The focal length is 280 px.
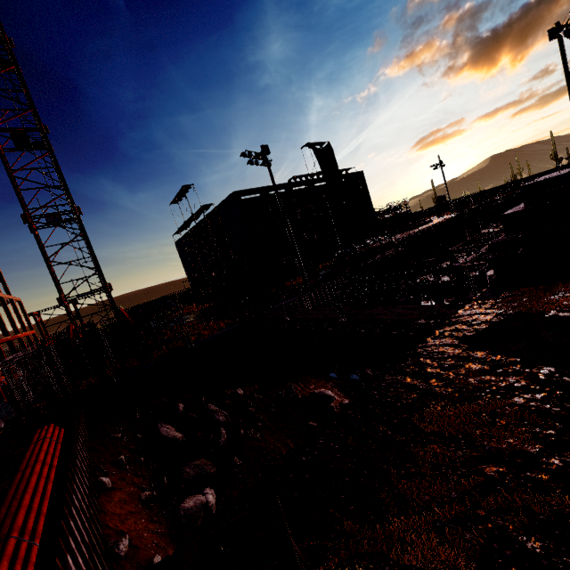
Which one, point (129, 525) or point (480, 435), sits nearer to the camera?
point (480, 435)

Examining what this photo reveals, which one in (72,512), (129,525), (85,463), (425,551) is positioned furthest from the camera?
(85,463)

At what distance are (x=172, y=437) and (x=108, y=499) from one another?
2.84 m

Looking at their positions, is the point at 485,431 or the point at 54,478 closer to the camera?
the point at 485,431

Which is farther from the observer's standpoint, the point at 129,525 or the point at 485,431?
the point at 129,525

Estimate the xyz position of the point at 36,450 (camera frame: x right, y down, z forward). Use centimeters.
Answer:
(-623, 415, 716)

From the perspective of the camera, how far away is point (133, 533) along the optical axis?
26.8ft

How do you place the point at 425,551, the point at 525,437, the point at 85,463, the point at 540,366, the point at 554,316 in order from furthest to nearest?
the point at 85,463, the point at 554,316, the point at 540,366, the point at 525,437, the point at 425,551

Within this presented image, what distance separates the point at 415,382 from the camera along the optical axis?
6.00 metres

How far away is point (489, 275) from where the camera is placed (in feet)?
112

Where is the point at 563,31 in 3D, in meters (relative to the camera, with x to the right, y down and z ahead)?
(16.25, -14.79, 16.64)

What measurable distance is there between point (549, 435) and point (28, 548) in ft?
25.2

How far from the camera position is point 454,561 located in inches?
112

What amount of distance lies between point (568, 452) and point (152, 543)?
9.97 m

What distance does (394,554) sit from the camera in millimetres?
3055

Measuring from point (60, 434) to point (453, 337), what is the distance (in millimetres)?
11543

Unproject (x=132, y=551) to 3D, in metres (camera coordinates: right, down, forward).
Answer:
(-4.05, 7.08, 7.56)

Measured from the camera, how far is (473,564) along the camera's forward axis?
2773mm

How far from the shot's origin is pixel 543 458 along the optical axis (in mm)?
3555

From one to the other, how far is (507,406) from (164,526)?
33.0 ft

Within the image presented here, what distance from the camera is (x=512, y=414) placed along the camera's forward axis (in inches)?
168

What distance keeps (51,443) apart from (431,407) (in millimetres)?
9451

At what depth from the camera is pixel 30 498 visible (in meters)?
5.35
